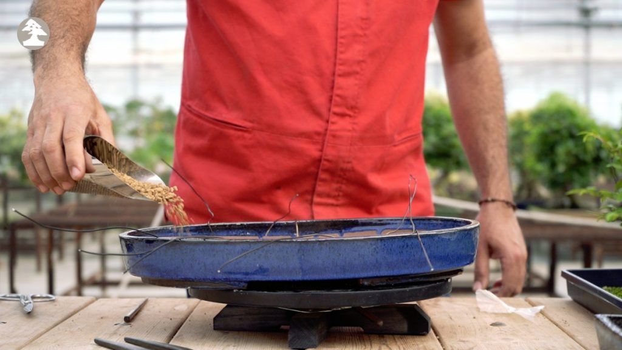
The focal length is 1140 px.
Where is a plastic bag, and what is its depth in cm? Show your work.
Location: (501, 306)
Endpoints: (475, 298), (536, 315)
Apparent size = √((536 − 475)² + (315 − 298)²) = 63 px
Real size ≈ 9.0 cm
Distance = focal length × real size ÷ apparent size = 1140 × 9.0 ÷ 63 = 162.9 cm
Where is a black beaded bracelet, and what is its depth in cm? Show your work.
Location: (498, 200)
Endpoints: (480, 200), (516, 205)
Apparent size = √((516 − 480)² + (205 − 200)²) = 36 px
Real size ≈ 6.5 cm
Distance = focal length × real size ÷ apparent size = 1140 × 6.5 ÷ 36 = 205.8 cm
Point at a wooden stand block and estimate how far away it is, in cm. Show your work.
Location: (323, 321)
Endpoints: (215, 322), (430, 322)
Apparent size = 430 − 215 = 215 px
Real size ≈ 28.1 cm
Distance = focal length × real size ÷ apparent size = 1140 × 28.1 ÷ 215 = 149.0 cm
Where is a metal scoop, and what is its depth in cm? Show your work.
Location: (106, 176)
Endpoints: (84, 146), (163, 183)
Apparent size = √((163 − 84)² + (183 − 146)²) = 87 px
Real size ≈ 11.9 cm
Distance = focal length × real size ÷ apparent size = 1140 × 11.9 ÷ 87 = 155.9 cm
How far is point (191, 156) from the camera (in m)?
1.930
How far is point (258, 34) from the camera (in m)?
1.843
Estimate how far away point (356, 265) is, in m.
1.373
